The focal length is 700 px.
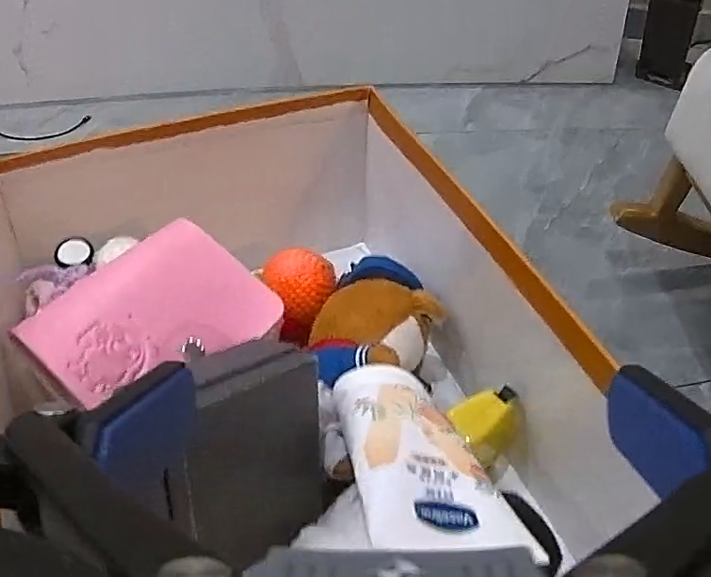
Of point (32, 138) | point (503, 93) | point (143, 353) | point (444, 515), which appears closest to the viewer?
point (444, 515)

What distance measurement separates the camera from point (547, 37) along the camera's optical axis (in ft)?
4.604

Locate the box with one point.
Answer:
(491, 246)

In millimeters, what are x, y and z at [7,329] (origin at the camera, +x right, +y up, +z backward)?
(-144, -20, -266)

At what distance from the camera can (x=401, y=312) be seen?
1.060 feet

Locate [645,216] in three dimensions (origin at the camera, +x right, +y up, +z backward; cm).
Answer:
(41.4, 9.7, -94.7)

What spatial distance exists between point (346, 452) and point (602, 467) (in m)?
0.097

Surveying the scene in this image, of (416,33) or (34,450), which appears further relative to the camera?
(416,33)

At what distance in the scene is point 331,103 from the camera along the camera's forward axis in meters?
0.373

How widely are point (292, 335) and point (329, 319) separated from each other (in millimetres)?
35

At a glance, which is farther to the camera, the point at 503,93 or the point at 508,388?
the point at 503,93

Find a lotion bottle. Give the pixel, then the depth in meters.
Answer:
(416,464), 0.225 meters

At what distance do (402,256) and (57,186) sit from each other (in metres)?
0.191

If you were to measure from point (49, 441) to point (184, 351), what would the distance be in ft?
0.635

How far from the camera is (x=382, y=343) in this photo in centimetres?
31.0

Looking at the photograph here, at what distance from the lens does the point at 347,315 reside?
0.326 metres

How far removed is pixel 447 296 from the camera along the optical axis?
35.1 cm

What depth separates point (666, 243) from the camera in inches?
38.63

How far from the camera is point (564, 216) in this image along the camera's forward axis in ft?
3.731
